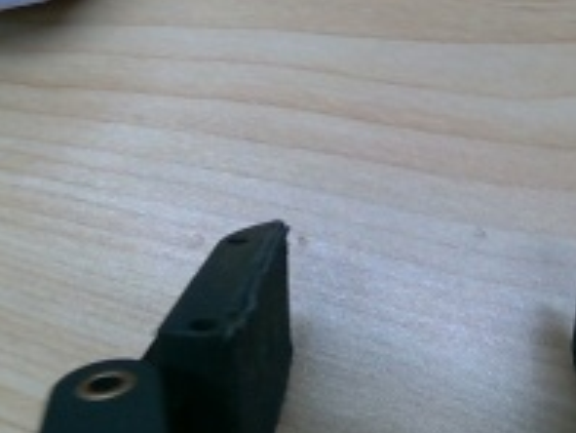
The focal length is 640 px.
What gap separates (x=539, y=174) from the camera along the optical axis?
123 mm

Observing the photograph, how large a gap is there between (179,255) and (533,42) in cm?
9.1

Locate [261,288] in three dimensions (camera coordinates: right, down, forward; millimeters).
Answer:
(-3, 9, 81)

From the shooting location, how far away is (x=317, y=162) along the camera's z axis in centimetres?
13.1

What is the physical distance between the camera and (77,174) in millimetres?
136

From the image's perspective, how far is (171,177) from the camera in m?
0.133

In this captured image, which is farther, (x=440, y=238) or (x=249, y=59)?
(x=249, y=59)

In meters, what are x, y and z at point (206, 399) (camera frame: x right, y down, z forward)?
(-0.009, 0.020, 0.071)

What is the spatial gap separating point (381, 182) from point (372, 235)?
1.2 centimetres

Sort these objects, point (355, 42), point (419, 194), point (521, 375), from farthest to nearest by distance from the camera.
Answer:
1. point (355, 42)
2. point (419, 194)
3. point (521, 375)

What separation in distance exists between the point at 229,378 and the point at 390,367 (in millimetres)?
45

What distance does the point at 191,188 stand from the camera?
131 millimetres

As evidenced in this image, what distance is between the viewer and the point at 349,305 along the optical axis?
114 mm

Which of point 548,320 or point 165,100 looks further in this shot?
point 165,100

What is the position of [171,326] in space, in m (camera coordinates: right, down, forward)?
(-0.013, 0.012, 0.072)

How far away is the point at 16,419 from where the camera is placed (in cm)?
11.1

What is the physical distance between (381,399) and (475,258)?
0.105ft

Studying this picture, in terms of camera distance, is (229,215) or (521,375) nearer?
(521,375)

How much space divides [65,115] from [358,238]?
6.9 cm

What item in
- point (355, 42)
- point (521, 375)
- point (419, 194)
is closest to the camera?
point (521, 375)

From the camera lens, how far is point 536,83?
0.134m

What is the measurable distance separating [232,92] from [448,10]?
0.054m

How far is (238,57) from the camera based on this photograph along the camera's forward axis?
0.484 ft
